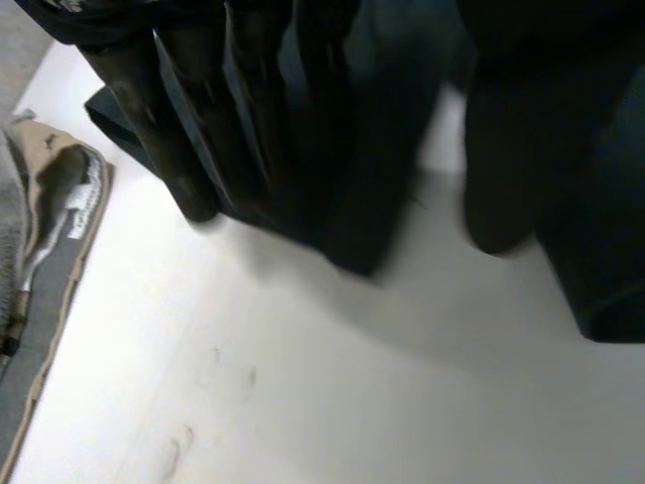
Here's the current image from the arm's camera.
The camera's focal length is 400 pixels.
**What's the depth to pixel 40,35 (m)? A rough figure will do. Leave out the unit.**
0.55

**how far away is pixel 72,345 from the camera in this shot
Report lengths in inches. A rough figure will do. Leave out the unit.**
9

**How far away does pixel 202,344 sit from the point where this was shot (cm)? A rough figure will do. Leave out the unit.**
18

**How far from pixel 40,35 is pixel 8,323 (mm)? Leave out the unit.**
475

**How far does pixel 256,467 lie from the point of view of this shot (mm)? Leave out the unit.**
147

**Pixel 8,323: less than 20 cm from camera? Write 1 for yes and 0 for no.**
0

